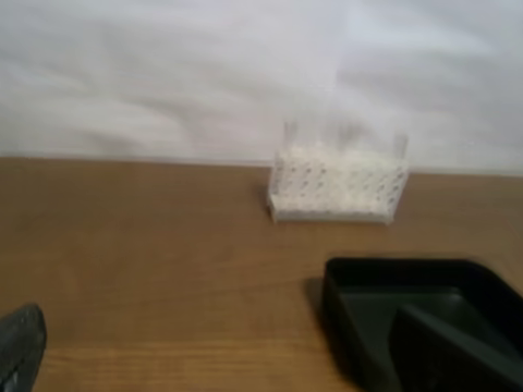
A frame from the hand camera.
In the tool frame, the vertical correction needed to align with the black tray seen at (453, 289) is 0.185m down.
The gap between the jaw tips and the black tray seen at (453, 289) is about 0.391m.
